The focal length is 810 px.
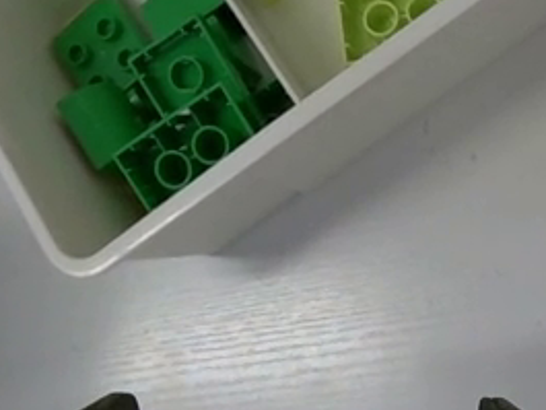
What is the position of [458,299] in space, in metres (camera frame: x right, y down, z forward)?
(0.073, 0.037, 0.312)

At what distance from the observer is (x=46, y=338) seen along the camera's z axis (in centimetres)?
36.3

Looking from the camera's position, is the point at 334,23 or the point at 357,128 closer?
the point at 357,128

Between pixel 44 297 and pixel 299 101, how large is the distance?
0.168 metres

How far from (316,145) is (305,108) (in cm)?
3.3

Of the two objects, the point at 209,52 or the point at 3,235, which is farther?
the point at 3,235

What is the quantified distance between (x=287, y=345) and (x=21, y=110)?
0.134 metres

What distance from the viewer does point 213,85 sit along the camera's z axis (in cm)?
30.9

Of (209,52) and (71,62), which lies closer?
(209,52)

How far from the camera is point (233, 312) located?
1.110 ft

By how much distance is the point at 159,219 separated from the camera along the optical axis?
0.827 ft

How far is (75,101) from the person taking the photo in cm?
31.5

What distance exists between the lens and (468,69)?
0.306m

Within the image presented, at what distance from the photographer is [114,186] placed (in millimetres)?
319

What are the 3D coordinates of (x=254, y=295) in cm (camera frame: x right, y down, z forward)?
(-0.7, 3.8, 33.7)

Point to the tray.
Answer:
(483, 19)

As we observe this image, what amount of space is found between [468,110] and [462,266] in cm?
6.2

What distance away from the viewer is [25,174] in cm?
27.1
